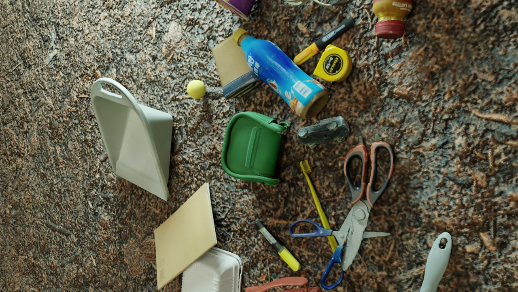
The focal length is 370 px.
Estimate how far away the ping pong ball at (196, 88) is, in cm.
79.8
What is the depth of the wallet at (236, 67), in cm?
74.3
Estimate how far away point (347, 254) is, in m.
0.62
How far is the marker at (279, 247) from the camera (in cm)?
70.7
